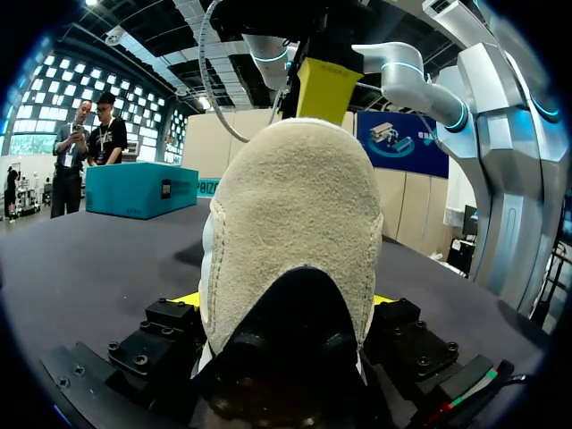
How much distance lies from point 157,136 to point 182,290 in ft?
25.478

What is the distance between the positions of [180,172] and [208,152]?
213.4 centimetres

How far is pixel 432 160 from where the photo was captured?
1388 mm

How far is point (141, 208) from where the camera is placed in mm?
365

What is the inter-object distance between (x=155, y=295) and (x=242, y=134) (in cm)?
250.2

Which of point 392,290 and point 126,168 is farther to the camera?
point 126,168

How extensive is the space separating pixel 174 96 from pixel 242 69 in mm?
3059

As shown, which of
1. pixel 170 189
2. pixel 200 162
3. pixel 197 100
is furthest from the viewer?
pixel 197 100

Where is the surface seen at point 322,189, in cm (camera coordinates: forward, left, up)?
(5.4, -1.1, 0.9)

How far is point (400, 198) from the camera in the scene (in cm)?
213.0

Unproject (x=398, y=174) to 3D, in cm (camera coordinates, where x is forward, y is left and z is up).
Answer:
(209.7, -148.3, 57.6)

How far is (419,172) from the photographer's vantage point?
58.47 inches

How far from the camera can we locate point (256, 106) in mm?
6475

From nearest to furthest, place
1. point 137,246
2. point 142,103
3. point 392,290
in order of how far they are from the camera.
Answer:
1. point 392,290
2. point 137,246
3. point 142,103

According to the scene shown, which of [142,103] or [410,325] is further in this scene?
[142,103]

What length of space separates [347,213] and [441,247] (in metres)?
3.172

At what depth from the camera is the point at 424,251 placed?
214.1 centimetres

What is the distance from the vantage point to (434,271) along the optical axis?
23.9 cm

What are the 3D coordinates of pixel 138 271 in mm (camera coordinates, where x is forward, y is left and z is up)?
(160, 165, -59)

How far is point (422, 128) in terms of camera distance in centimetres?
138.5

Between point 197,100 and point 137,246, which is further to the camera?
point 197,100

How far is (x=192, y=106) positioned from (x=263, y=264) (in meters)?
8.505

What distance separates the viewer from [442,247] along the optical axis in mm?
2095
